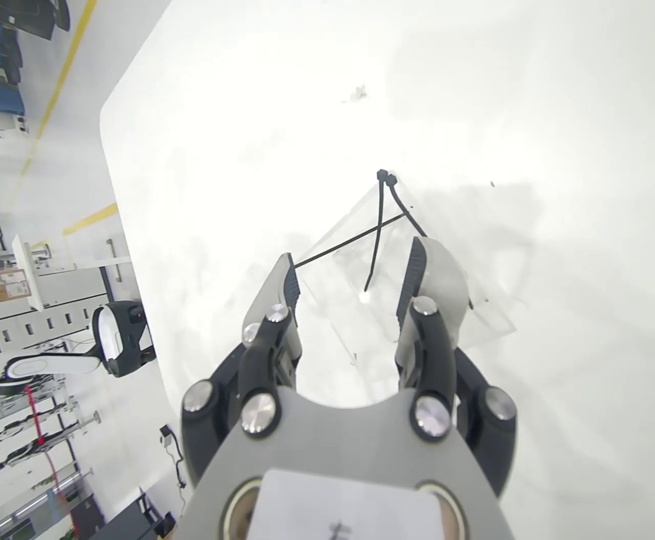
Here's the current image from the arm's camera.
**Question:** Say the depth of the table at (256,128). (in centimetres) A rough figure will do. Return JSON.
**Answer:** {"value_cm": 22}

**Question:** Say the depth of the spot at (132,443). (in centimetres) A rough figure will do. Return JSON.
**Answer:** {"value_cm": 315}

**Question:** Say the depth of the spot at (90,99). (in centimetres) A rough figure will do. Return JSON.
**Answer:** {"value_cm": 214}

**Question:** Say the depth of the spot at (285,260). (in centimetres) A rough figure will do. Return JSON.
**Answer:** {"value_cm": 12}

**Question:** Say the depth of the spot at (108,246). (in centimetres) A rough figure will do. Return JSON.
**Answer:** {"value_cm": 254}

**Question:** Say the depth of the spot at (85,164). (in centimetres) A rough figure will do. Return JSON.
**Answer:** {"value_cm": 245}

